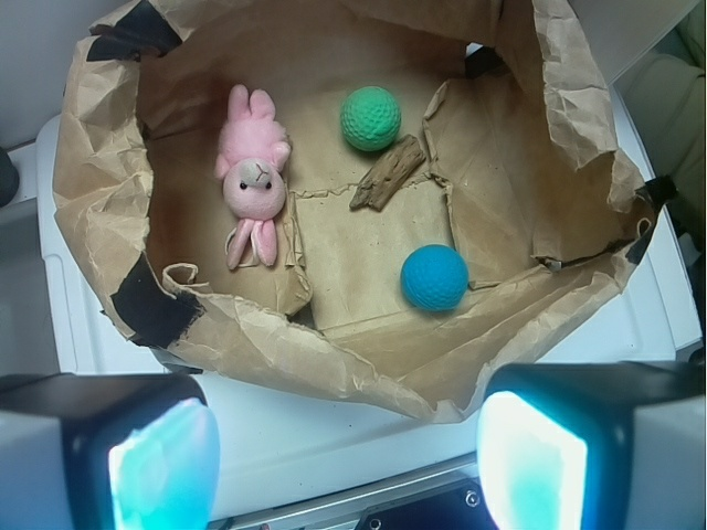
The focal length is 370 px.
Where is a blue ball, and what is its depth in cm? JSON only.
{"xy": [434, 278], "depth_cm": 21.2}
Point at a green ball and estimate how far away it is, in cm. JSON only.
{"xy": [371, 118], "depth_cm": 22.3}
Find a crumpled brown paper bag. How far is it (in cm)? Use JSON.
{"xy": [99, 167], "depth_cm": 14.2}
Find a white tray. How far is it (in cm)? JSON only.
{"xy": [331, 432], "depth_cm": 22.6}
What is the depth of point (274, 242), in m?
0.23
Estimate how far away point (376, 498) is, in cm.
21.9
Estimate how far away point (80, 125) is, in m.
0.14
